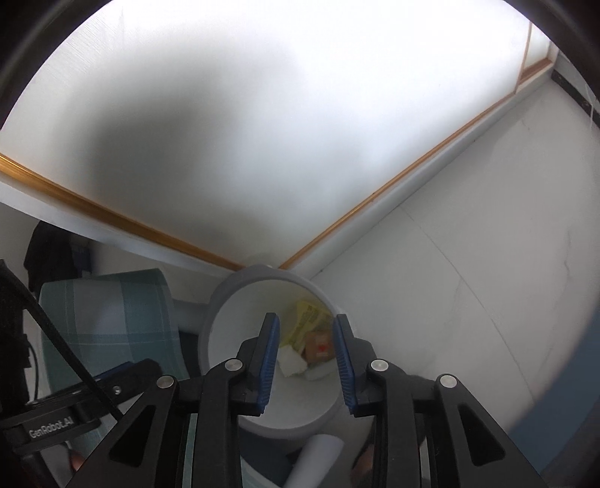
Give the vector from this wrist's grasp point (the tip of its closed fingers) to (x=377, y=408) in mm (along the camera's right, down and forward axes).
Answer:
(24, 15, -63)

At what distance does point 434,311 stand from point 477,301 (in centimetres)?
9.8

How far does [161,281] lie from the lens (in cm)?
29.9

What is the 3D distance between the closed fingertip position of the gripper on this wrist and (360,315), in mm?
330

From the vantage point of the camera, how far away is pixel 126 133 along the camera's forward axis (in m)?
0.081

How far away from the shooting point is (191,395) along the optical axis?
0.065 m

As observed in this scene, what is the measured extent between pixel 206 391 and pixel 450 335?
448mm

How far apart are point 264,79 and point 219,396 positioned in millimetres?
159

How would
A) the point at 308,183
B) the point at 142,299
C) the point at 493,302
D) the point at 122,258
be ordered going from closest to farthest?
the point at 308,183 → the point at 142,299 → the point at 493,302 → the point at 122,258

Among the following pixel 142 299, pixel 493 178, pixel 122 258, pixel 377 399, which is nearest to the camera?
pixel 377 399

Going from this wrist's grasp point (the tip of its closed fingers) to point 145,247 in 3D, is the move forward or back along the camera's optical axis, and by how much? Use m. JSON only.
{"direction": "forward", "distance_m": 0.038}

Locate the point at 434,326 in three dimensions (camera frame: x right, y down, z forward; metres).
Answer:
(0.247, 0.124, 0.383)

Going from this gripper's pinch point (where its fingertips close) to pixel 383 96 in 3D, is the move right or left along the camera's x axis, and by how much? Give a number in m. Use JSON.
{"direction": "right", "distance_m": 0.070}

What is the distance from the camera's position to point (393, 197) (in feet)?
1.218

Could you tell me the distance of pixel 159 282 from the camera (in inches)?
11.67

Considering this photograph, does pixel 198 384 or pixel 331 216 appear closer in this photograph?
pixel 198 384

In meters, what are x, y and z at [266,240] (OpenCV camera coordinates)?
(-0.047, -0.025, 0.268)

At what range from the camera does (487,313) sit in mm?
351

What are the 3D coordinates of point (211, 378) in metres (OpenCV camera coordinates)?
(-0.033, 0.041, 0.069)

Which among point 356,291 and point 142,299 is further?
point 356,291

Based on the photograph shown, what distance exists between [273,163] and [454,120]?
32.2 centimetres

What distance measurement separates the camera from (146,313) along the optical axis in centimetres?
24.9

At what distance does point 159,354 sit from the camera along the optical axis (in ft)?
0.793

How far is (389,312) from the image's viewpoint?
1.372 feet

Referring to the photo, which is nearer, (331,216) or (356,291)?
(331,216)

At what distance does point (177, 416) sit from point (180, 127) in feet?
0.461

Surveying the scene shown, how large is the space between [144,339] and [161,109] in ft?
0.870
